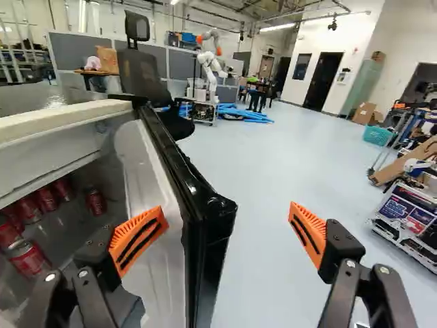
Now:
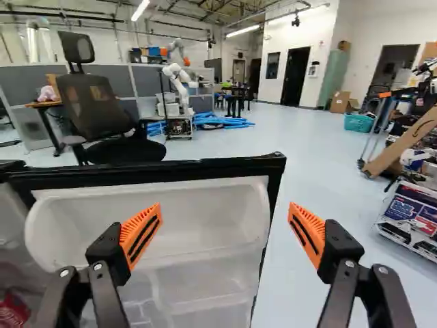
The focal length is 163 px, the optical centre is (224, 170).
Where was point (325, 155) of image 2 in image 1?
[337, 159]
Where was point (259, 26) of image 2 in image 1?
[294, 24]
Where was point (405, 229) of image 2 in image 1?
[395, 227]
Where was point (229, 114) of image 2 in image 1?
[250, 108]
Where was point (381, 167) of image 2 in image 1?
[388, 176]
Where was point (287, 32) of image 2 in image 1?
[322, 34]
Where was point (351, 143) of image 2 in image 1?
[365, 154]
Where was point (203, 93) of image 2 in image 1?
[230, 84]
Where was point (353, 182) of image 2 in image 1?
[359, 186]
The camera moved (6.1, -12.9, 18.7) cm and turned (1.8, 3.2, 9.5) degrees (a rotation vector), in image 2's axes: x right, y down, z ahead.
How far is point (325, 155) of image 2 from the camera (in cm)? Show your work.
Same point in image 1: (337, 159)
Lens distortion: small
Without the rotation = (337, 159) rotated by (-1.8, -3.2, -9.5) degrees = (321, 147)
Parallax in y = 147 - 155 = -8 px, too small to triangulate
Estimated depth ≈ 236.7 cm
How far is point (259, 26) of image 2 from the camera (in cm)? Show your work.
Same point in image 1: (294, 24)
Lens distortion: small
Without the rotation = (294, 24) rotated by (-1.8, -3.2, -9.5) degrees = (258, 27)
Parallax in x = 258 - 259 = -1 px, too small to triangulate
Estimated depth ≈ 652.0 cm
